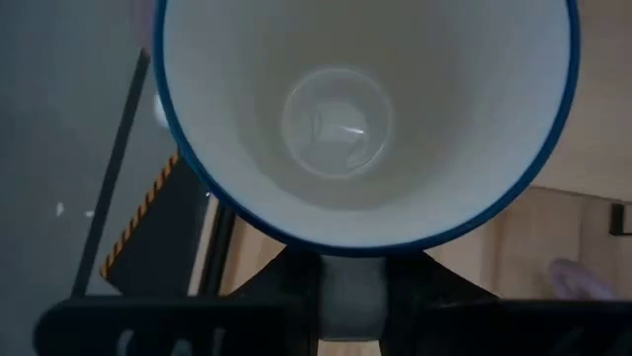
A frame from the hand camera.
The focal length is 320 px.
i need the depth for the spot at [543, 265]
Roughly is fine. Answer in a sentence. The camera sees the spot at [543, 265] at a depth of 1 ft.
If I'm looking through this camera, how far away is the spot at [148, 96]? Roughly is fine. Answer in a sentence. From the lens, the spot at [148, 96] is about 5 ft away.
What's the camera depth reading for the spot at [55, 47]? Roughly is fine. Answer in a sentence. Along the camera's viewing axis, the spot at [55, 47] is 5 ft out.
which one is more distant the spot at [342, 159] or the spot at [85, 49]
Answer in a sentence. Measured from the camera, the farther of the spot at [342, 159] and the spot at [85, 49] is the spot at [85, 49].
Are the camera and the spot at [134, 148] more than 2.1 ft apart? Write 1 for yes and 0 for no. 1
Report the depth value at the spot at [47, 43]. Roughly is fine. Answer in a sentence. Seen from the camera, the spot at [47, 43] lies at a depth of 5 ft.
